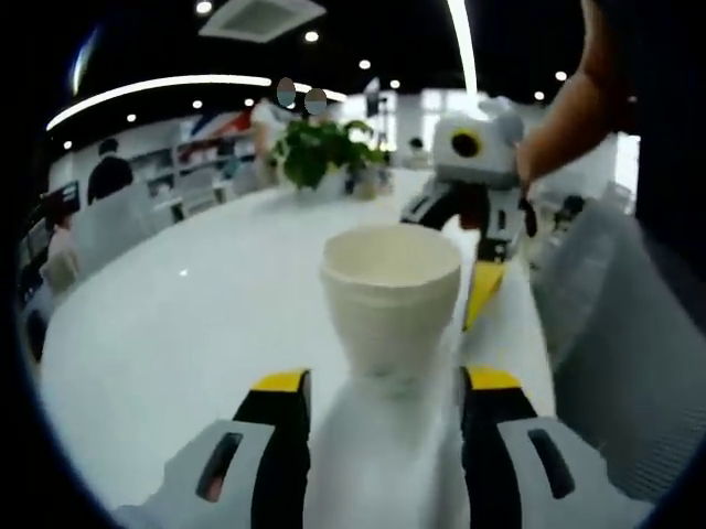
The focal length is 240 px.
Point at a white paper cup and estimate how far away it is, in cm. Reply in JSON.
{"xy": [400, 327], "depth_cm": 10.4}
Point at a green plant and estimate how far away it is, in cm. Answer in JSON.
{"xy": [310, 148], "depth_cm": 58.7}
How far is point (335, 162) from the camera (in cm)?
68.4
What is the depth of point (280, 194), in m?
0.980
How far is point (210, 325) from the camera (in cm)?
22.6
